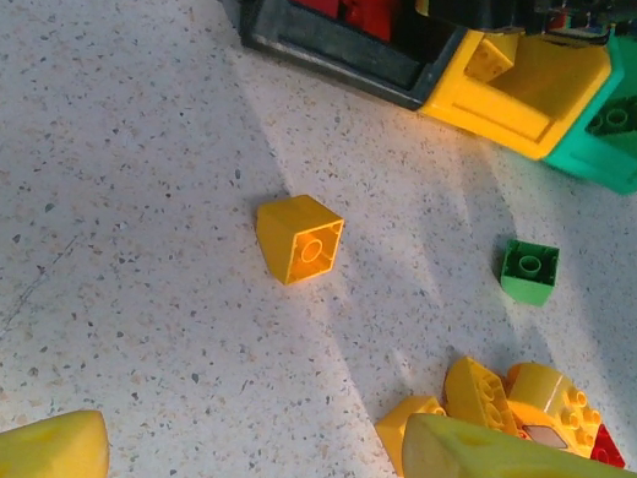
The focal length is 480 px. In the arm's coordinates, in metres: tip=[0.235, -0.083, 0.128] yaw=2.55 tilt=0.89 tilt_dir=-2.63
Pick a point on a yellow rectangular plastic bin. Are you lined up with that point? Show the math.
Yellow rectangular plastic bin: pixel (506, 104)
Spot straight below the gripper: (112, 419)
Gap right in the image ≈ 0.207 m
Gap up in the image ≈ 0.184 m
Image right, in the arm's axes = (cos(yaw), sin(yaw)) = (cos(2.55), sin(2.55)) = (-0.830, 0.558)
Image up, in the arm's axes = (-sin(yaw), cos(yaw)) = (-0.558, -0.830)
Move = gap right * image right + gap up * image up = 0.207 * (-0.830, 0.558) + 0.184 * (-0.558, -0.830) = (-0.274, -0.037) m
Goal = tip + move = (0.235, -0.083) + (-0.274, -0.037) = (-0.039, -0.120) m
Distance to move = sqrt((-0.274)^2 + (-0.037)^2) = 0.276 m
Lined up (within 0.02 m)? 0.276 >= 0.02, so no
